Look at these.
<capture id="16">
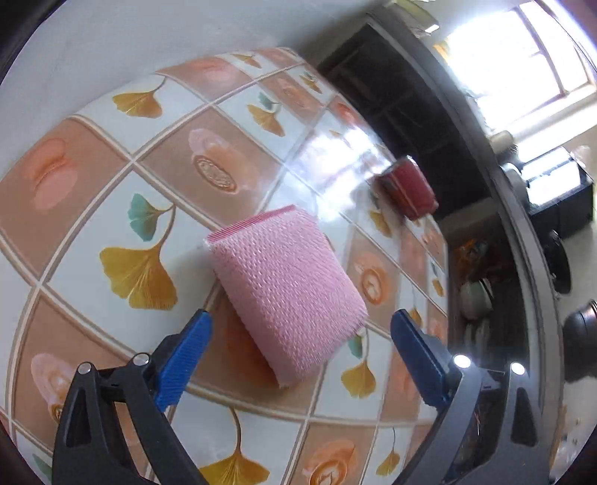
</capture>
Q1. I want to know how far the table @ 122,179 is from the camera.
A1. 4.3 in

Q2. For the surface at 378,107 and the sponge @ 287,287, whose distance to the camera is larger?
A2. The surface at 378,107

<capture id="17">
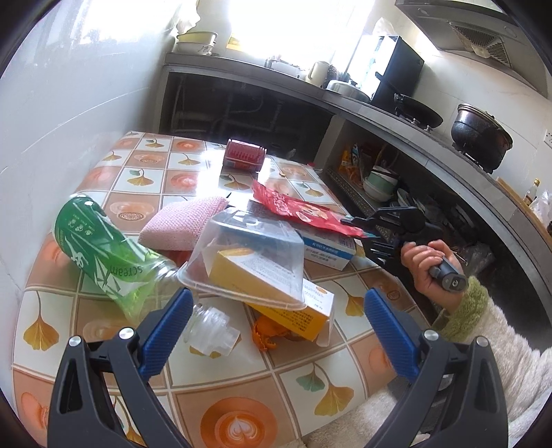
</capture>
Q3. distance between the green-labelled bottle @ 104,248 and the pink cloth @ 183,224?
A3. 4.0 in

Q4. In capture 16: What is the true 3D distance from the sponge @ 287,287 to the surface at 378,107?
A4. 53.1 in

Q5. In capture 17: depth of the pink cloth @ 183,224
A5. 8.9 in

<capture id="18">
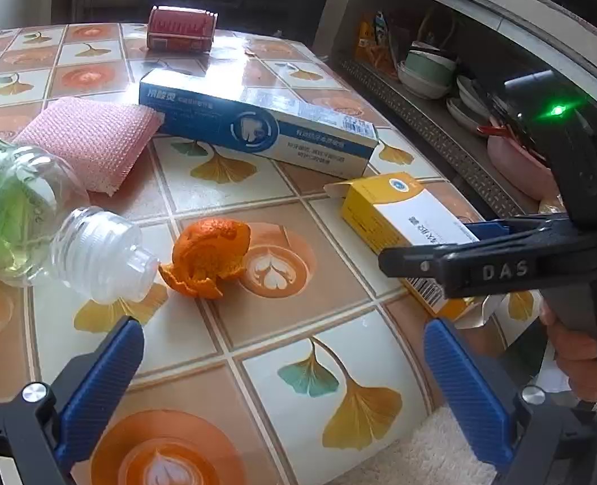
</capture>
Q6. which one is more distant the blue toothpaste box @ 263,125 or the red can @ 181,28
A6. The red can

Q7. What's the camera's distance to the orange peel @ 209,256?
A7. 6.9 in

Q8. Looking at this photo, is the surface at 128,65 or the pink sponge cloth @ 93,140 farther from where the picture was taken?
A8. The surface at 128,65

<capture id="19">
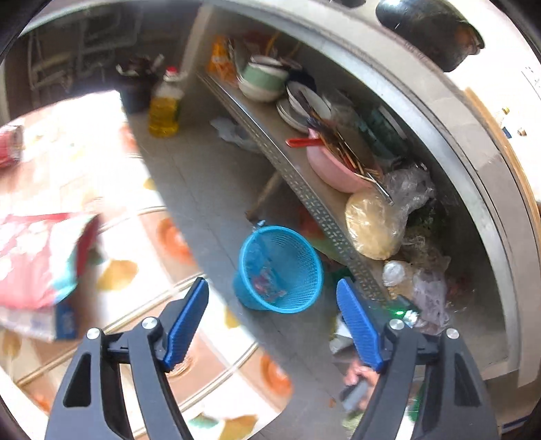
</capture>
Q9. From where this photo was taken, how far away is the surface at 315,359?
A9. 26.6 in

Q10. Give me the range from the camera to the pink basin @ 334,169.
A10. 20.6 in

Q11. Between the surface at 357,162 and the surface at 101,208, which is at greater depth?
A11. The surface at 357,162

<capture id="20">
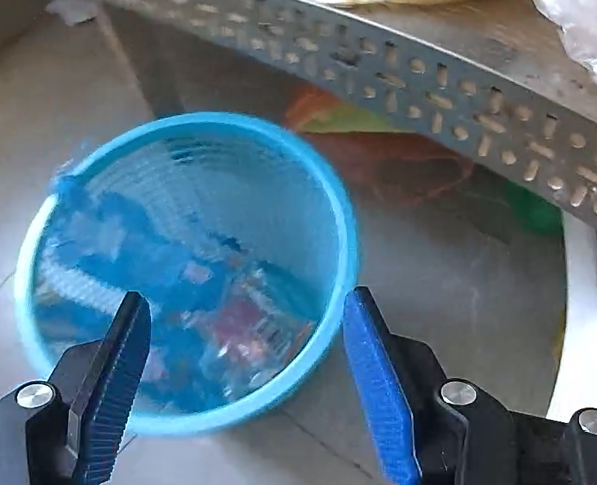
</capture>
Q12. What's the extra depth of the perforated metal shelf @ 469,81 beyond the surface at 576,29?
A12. 2.1 in

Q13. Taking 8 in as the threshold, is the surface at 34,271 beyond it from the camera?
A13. Yes

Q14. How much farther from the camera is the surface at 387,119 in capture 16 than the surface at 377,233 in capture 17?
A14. 29.7 in

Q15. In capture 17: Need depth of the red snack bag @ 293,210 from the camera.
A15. 11.5 in

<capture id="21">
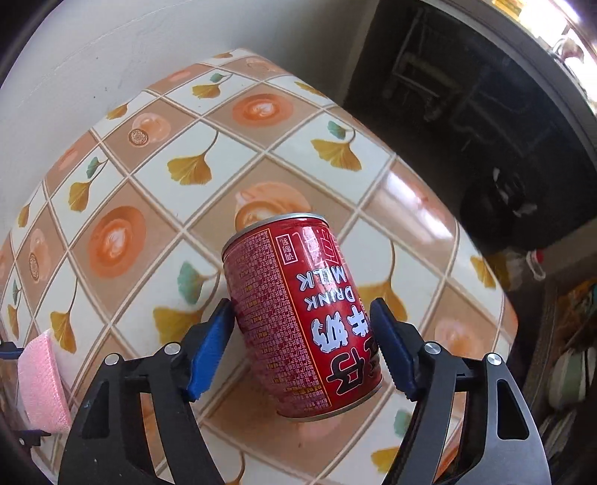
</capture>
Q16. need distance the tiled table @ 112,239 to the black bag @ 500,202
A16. 40.0 in

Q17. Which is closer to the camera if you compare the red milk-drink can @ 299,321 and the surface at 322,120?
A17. The red milk-drink can @ 299,321

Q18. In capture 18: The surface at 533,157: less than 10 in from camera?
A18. No

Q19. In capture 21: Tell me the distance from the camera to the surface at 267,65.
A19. 11.2 in

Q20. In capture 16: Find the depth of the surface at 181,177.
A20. 5.5 in

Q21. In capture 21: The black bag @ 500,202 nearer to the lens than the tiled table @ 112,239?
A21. No

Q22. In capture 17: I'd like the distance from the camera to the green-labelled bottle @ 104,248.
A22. 5.4 in

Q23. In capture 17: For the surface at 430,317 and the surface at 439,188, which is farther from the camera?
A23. The surface at 439,188

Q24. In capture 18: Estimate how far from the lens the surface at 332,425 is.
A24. 6.1 in

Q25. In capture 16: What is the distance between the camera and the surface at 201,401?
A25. 4.1 in

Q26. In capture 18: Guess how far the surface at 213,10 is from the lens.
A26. 47.0 in

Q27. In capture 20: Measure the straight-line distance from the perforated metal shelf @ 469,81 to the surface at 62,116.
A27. 28.7 in

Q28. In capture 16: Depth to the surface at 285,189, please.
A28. 7.8 in

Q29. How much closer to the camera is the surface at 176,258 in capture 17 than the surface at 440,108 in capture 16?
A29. 21.0 in

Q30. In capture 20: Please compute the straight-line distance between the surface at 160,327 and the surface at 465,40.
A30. 15.6 in

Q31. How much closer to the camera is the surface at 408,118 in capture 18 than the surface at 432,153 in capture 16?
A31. 8.2 in

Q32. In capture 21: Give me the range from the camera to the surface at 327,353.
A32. 3.3 in

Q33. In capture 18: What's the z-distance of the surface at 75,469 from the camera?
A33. 4.0 in

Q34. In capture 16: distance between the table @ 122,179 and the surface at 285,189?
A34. 5.3 in

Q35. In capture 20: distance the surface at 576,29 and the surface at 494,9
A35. 2.5 in

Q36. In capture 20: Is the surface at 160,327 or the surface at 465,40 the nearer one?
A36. The surface at 465,40

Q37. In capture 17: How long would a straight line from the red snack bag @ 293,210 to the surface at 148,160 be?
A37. 13.6 in

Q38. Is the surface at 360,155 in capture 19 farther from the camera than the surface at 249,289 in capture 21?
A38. Yes

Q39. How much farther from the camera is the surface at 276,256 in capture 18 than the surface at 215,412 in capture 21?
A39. 3.5 in

